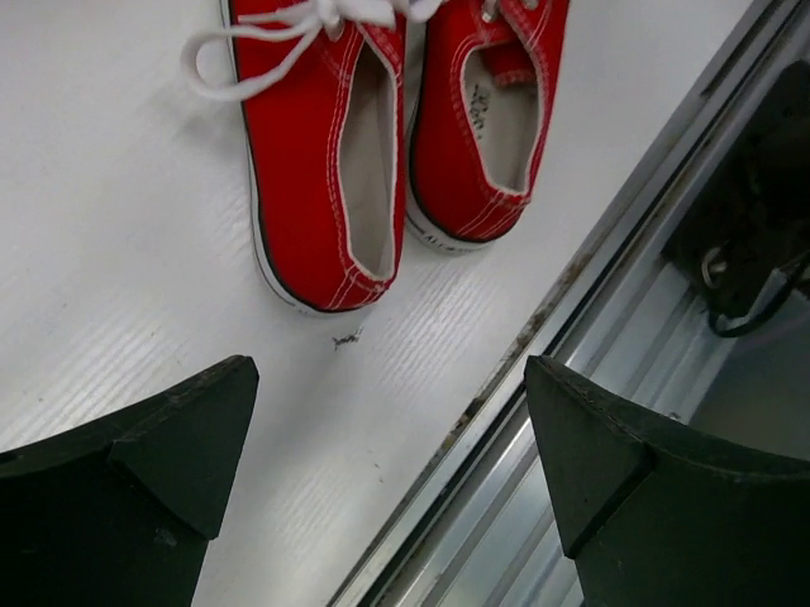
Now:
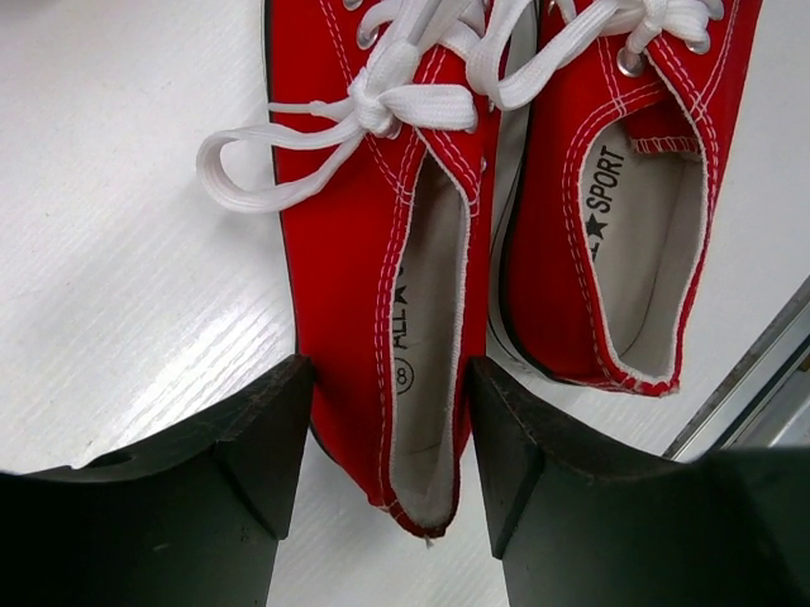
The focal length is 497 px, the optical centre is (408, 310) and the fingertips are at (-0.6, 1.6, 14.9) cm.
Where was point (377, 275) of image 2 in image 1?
[325, 140]
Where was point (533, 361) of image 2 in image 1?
[439, 224]
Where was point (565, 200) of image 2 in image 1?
[452, 91]
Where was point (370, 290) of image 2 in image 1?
[320, 152]
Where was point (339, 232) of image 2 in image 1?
[296, 111]
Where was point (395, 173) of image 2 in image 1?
[338, 63]
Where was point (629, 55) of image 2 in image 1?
[488, 5]
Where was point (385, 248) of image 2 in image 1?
[330, 121]
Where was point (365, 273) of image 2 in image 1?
[315, 141]
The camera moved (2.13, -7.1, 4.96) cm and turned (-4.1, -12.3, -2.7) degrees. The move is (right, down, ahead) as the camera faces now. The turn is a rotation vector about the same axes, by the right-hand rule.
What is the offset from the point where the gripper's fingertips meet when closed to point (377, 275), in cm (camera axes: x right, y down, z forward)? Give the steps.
Match in image 1: (325, 140)
Lens distortion: small
With the camera's turn undone = (325, 140) rotated by (4.1, 12.3, 2.7) degrees = (441, 100)
Parallax in y = 100 - 275 = -175 px
Pixels from centre = 100 - 310 = -210 px
Depth = (focal length · move down - pixels from centre · move ahead) / parallax = (497 · (-7.1) - (-210) · 4.96) / (-175) = (-3528.7 - (-1041.6)) / (-175) = -2487.1 / (-175) = 14.2 cm
Right of the camera = (x - centre x) · depth / focal length = (377 - 408) · 14.2 / 497 = -0.9 cm
Down from the camera = (y - centre y) · depth / focal length = (275 - 310) · 14.2 / 497 = -1.0 cm
Offset = (right, down, depth) - fingertips = (-0.9, -1.0, 14.2) - (-0.6, 1.6, 14.9) = (-0.3, -2.6, -0.7) cm
Is that point where the fingertips would close? no
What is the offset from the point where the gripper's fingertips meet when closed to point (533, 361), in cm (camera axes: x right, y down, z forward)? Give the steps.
Match in image 1: (439, 224)
Lens distortion: small
With the camera's turn undone = (439, 224) rotated by (4.1, 12.3, 2.7) degrees = (556, 187)
Parallax in y = 187 - 361 = -174 px
Pixels from centre = 187 - 310 = -123 px
Depth = (focal length · move down - pixels from centre · move ahead) / parallax = (497 · (-7.1) - (-123) · 4.96) / (-174) = (-3528.7 - (-610.08)) / (-174) = -2918.62 / (-174) = 16.8 cm
Right of the camera = (x - centre x) · depth / focal length = (533 - 408) · 16.8 / 497 = 4.2 cm
Down from the camera = (y - centre y) · depth / focal length = (361 - 310) · 16.8 / 497 = 1.7 cm
Offset = (right, down, depth) - fingertips = (4.2, 1.7, 16.8) - (-0.6, 1.6, 14.9) = (4.8, 0.1, 1.9) cm
Is that point where the fingertips would close? maybe
